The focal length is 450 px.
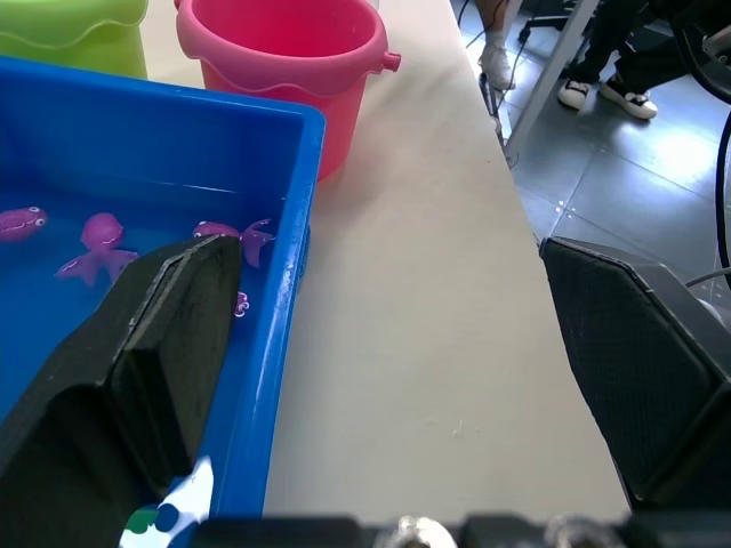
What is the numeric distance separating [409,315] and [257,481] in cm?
14.7

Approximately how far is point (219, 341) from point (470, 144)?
328mm

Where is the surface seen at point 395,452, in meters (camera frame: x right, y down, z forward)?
(0.012, 0.078, 0.194)

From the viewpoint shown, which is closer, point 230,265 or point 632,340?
point 632,340

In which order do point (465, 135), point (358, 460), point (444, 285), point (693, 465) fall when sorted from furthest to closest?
point (465, 135)
point (444, 285)
point (358, 460)
point (693, 465)

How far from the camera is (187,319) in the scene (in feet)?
0.220

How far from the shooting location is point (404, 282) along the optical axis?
25.9cm

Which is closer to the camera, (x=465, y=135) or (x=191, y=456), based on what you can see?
(x=191, y=456)

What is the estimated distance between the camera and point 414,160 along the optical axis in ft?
1.126

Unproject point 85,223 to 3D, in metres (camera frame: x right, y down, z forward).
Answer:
(-0.144, -0.025, 0.227)

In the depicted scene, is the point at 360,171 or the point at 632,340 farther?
the point at 360,171

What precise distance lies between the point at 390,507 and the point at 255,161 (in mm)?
170

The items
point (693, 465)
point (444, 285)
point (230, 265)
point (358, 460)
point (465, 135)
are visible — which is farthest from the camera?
point (465, 135)

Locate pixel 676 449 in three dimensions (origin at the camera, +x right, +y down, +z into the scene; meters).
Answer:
(0.043, 0.025, 0.062)

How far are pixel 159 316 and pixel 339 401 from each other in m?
0.154

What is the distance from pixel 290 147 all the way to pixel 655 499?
0.199 metres

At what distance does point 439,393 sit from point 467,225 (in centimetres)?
12.9

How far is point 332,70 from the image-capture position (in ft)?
0.752

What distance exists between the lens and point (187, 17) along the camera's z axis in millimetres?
227

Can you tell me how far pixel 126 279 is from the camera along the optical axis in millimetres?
69

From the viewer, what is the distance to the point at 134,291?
66mm

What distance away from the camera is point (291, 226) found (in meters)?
0.166

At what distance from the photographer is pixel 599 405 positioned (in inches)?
3.13
